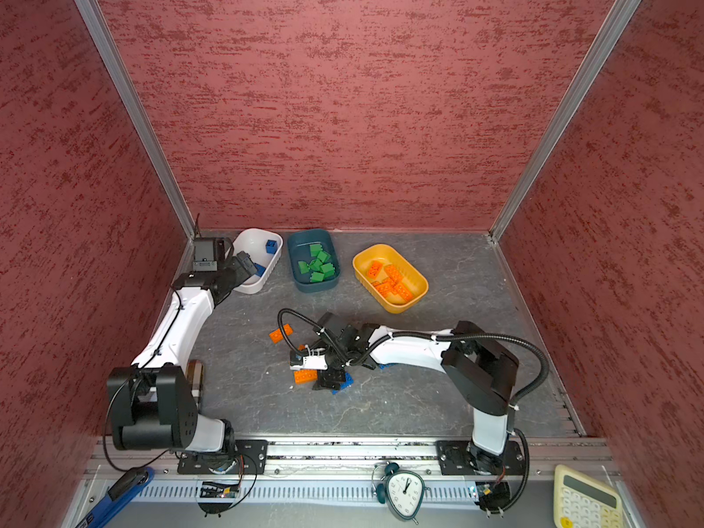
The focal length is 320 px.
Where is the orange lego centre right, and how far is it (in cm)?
(386, 291), 104.5 cm
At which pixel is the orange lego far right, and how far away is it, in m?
(397, 276), 1.080 m
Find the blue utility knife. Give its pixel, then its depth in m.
(128, 486), 0.682 m
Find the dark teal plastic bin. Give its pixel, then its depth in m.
(316, 267), 1.104 m
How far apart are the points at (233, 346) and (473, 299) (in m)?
0.777
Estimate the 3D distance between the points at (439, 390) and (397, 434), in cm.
16.7
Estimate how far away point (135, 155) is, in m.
0.925
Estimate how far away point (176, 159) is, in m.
1.040
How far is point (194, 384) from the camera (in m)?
0.839
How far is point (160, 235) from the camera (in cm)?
106.7
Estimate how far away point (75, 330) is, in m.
0.711
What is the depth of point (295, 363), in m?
0.761
